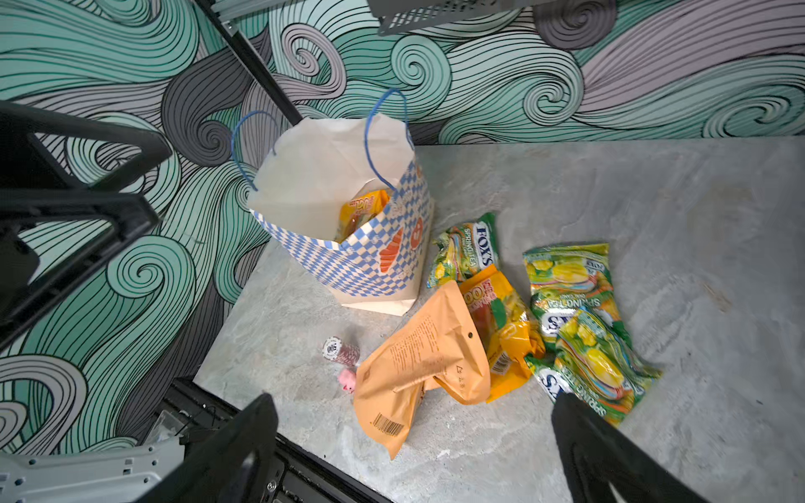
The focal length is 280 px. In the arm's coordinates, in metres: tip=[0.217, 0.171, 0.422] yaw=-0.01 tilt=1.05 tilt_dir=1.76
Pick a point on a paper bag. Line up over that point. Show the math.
Paper bag: at (348, 269)
Where the gripper would land: (499, 428)
Error right in the image ≈ -0.180 m
Error up in the image ≈ 0.195 m
Image right, in the arm's axes = (cos(yaw), sin(yaw)) = (cos(-0.01), sin(-0.01)) = (1.000, -0.010)
Image up, in the arm's axes = (-sin(yaw), cos(yaw)) = (0.010, 1.000)
Move = error right · image right + error up · image up = -0.180 · (1.000, -0.010) + 0.195 · (0.010, 1.000) = (-0.178, 0.197) m
Goal = tip + move = (0.217, 0.171) + (-0.178, 0.197) = (0.039, 0.368) m
Distance to move = √((-0.178)² + 0.197²) = 0.266 m
Lined up already (within 0.02 m)? 0.266 ≥ 0.02, so no
